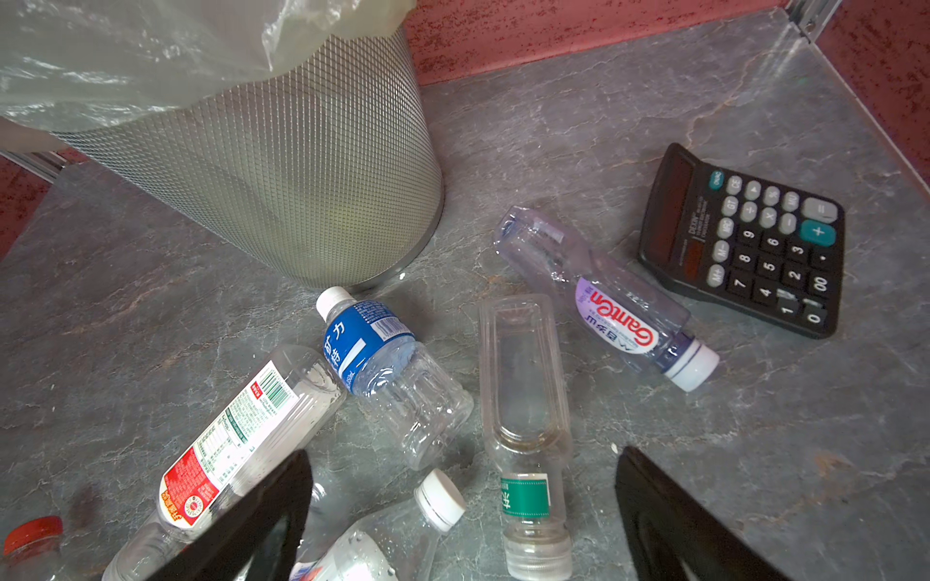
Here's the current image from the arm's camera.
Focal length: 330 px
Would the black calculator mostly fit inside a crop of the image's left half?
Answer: no
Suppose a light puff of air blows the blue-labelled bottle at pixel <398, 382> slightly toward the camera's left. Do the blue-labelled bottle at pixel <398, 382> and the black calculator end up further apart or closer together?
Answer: further apart
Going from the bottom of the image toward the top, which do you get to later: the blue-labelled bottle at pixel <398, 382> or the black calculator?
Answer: the black calculator
